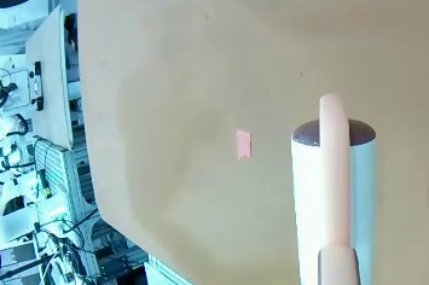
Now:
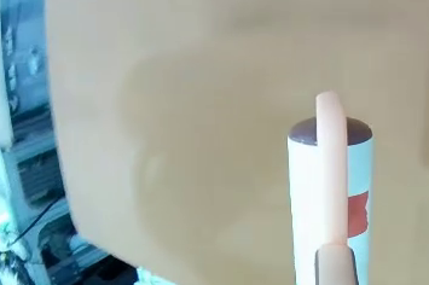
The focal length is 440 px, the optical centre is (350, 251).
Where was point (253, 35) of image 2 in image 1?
[177, 51]
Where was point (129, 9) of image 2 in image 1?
[121, 34]
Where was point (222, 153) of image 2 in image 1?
[167, 142]
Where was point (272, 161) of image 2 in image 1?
[190, 145]
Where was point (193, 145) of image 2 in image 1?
[154, 137]
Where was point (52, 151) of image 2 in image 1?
hidden
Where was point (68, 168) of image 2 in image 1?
[92, 159]
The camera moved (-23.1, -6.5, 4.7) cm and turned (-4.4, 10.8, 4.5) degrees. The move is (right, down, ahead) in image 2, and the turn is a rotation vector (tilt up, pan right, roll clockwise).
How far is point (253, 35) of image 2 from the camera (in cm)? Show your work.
Match in image 1: (177, 51)
Lens distortion: too large to triangulate
Estimated depth ≈ 36.3 cm
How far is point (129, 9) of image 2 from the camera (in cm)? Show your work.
Match in image 1: (121, 34)
Lens distortion: too large to triangulate
Estimated depth ≈ 42.6 cm
